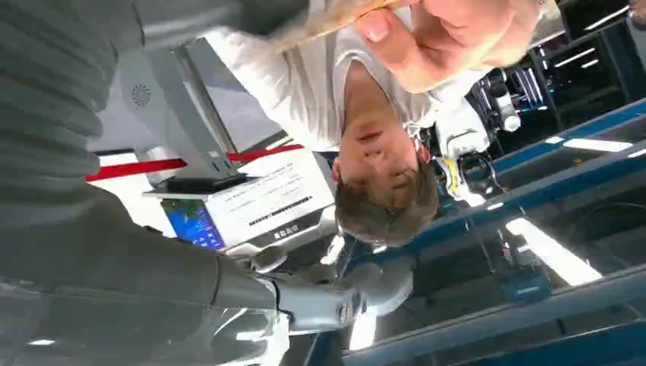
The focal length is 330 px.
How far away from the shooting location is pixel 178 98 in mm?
1454

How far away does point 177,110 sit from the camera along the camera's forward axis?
1.425m

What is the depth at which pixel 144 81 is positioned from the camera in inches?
55.16

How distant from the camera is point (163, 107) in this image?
1.410m

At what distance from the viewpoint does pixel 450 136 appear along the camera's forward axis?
202.4 centimetres

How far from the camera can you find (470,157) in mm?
2059

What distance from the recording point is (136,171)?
50.48 inches

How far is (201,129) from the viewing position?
1511 mm
